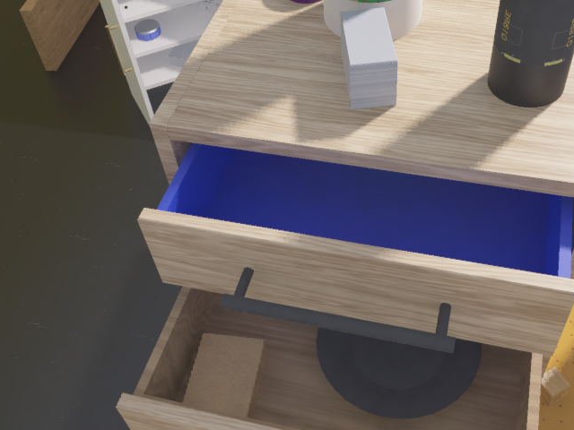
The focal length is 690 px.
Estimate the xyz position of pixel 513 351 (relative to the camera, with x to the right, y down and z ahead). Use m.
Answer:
(0.202, 0.122, 0.609)

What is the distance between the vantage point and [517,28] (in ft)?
1.576

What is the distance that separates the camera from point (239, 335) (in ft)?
2.127

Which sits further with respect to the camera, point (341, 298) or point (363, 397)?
point (363, 397)

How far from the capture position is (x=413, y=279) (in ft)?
1.547

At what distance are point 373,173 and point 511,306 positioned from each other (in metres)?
0.207

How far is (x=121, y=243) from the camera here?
198.9cm

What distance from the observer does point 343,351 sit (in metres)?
0.617

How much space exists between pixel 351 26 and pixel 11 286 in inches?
64.56

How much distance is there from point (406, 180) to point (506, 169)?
0.142 m

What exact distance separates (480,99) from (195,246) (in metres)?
0.249

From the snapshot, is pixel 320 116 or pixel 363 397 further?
pixel 363 397

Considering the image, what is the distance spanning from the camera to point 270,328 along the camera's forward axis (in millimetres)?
650

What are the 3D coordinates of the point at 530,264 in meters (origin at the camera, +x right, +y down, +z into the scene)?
(0.196, 0.040, 0.548)

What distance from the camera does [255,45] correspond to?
60.8 cm

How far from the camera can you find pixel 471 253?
56.0 cm
